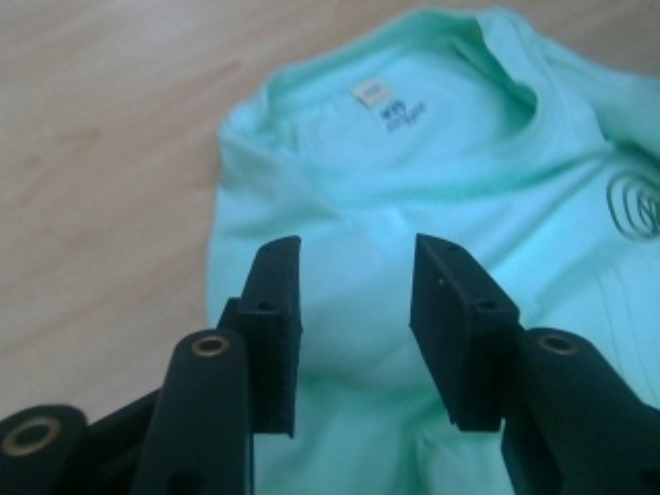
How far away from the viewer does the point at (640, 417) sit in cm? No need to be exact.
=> Around 6 centimetres.
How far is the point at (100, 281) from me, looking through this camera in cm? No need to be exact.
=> Estimated at 15 centimetres.
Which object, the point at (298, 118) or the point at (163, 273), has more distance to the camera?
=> The point at (298, 118).
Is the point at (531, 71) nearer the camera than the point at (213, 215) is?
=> no
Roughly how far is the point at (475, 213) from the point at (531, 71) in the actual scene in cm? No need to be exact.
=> 7 centimetres or so.
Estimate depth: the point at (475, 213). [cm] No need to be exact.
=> 17 centimetres.
